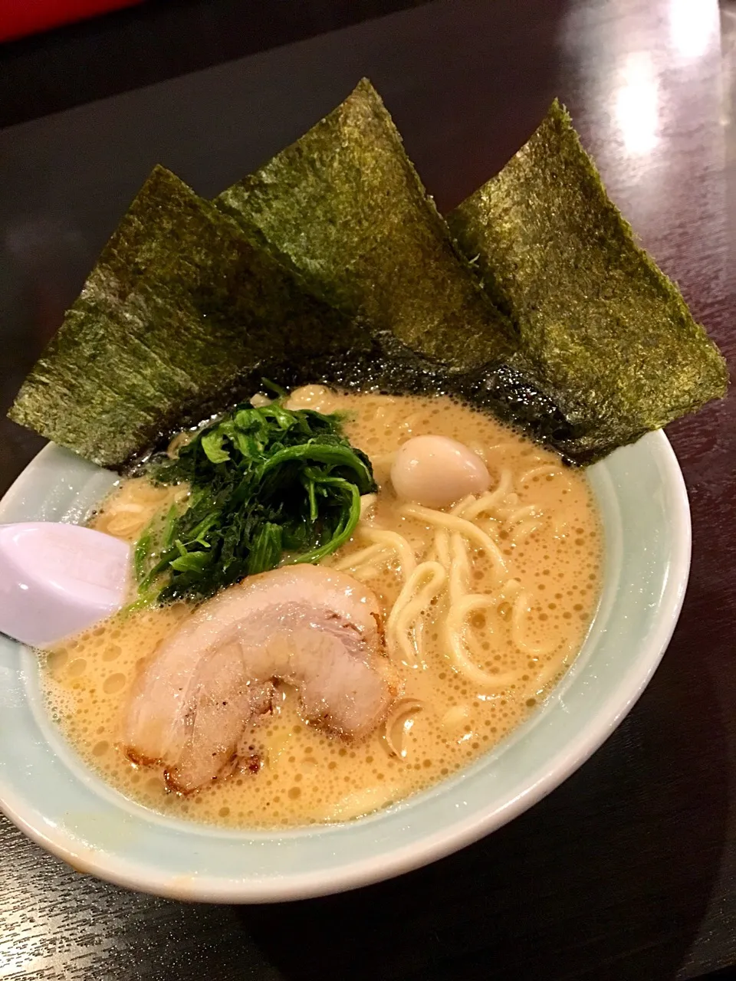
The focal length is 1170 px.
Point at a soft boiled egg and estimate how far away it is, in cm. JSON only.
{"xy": [437, 471], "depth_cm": 34.7}
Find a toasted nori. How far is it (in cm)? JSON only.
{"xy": [586, 297], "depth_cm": 35.2}
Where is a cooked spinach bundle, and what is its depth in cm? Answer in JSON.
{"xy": [253, 500], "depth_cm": 35.6}
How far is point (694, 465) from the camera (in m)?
0.361
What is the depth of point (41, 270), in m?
0.505
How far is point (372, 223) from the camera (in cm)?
39.2
